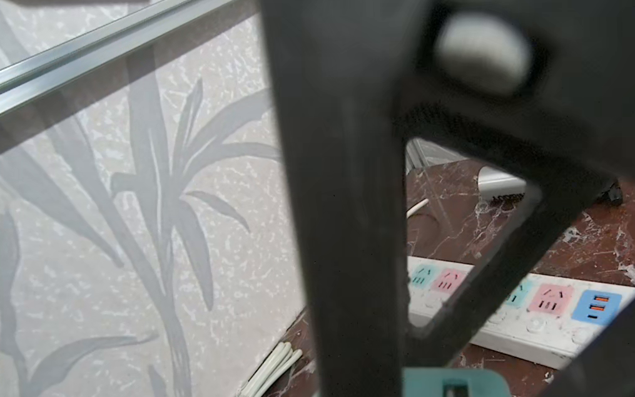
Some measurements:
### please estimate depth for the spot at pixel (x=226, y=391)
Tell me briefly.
Measured from the camera, the spot at pixel (x=226, y=391) is 23.8 inches away.

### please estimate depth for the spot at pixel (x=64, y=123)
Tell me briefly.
Measured from the camera, the spot at pixel (x=64, y=123) is 21.6 inches away.

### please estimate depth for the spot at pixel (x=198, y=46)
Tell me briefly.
Measured from the camera, the spot at pixel (x=198, y=46) is 25.6 inches away.

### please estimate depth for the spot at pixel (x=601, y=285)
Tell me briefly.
Measured from the camera, the spot at pixel (x=601, y=285) is 12.6 inches away.

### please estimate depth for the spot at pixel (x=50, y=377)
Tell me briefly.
Measured from the camera, the spot at pixel (x=50, y=377) is 19.8 inches away.

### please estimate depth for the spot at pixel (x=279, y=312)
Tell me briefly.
Measured from the camera, the spot at pixel (x=279, y=312) is 26.3 inches away.

